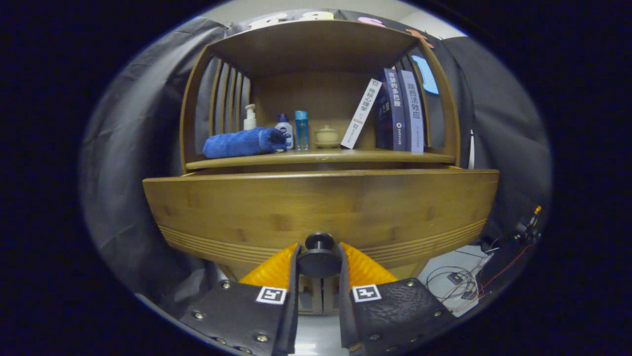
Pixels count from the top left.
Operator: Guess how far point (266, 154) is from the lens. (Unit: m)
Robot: 0.304 m.
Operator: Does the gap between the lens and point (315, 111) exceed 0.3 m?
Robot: Yep.
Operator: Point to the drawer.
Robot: (321, 207)
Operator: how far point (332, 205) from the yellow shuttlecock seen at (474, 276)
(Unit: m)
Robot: Not in view.
